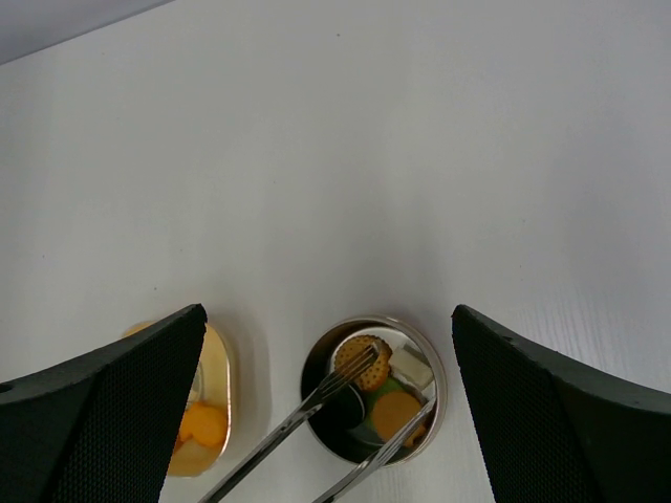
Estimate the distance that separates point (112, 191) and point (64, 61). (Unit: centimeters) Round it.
about 24 cm
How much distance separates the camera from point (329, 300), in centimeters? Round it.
about 39 cm
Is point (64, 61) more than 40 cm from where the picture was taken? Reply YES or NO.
YES
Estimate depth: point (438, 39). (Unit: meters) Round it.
about 0.40 m
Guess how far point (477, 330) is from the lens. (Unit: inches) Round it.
about 5 in
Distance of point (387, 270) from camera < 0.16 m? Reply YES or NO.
NO
